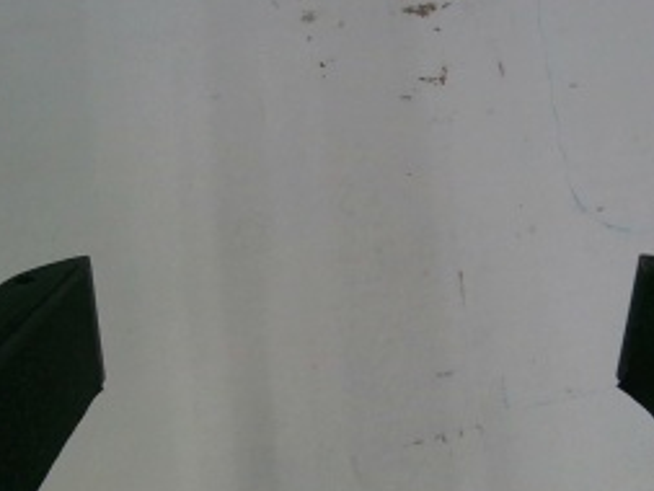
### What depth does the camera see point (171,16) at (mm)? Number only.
240

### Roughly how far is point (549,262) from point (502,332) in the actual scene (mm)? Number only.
41

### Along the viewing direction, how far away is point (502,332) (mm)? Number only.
260

